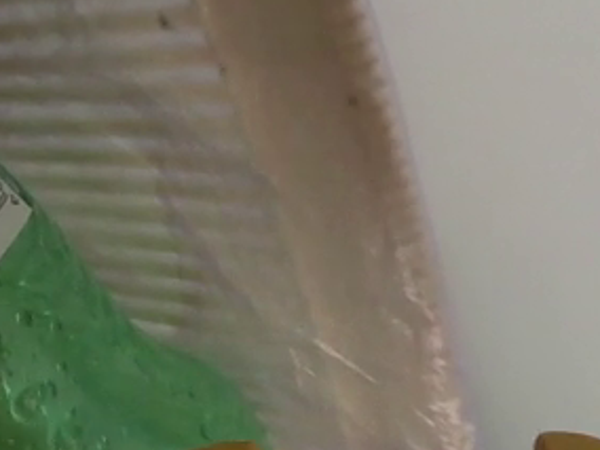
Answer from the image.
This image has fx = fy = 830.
the spot at (233,94) camera distance ... 10.5 cm
closer one (the spot at (87,7), the spot at (100,195)) ... the spot at (87,7)
the spot at (592,248) distance from lens ... 55.2 cm
the spot at (87,7)–the spot at (394,189) distance ... 4.6 cm
spatial distance the spot at (233,94) to the spot at (100,195) ... 3.9 cm
the spot at (279,79) distance from the spot at (294,79) ... 0.2 cm
the spot at (294,79) depth value ... 10.1 cm
